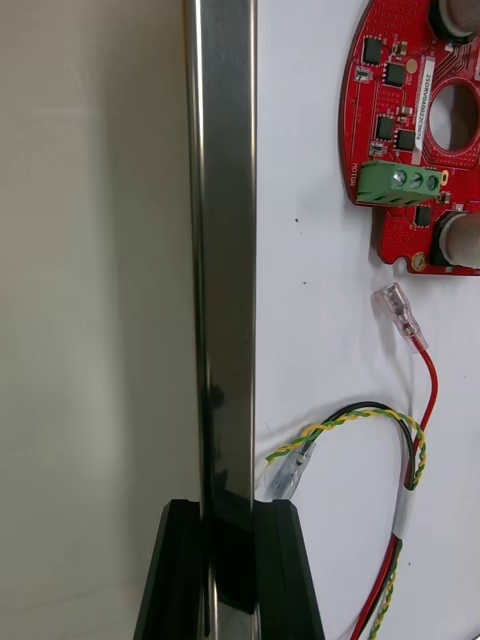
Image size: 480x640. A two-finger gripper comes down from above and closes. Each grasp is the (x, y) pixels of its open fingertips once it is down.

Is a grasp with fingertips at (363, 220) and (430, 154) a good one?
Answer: No

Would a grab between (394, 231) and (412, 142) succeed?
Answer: Yes

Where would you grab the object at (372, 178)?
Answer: [[386, 236], [407, 134]]

